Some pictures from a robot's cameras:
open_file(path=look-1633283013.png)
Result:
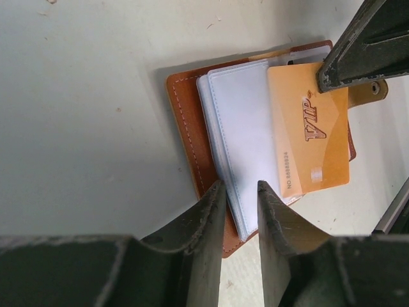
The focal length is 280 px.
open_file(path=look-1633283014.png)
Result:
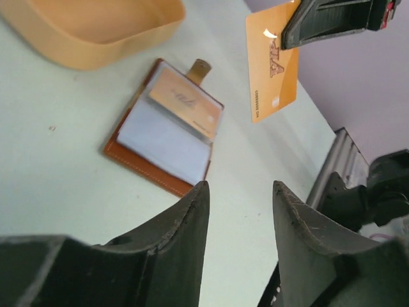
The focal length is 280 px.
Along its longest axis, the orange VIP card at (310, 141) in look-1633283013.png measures 3.4in.
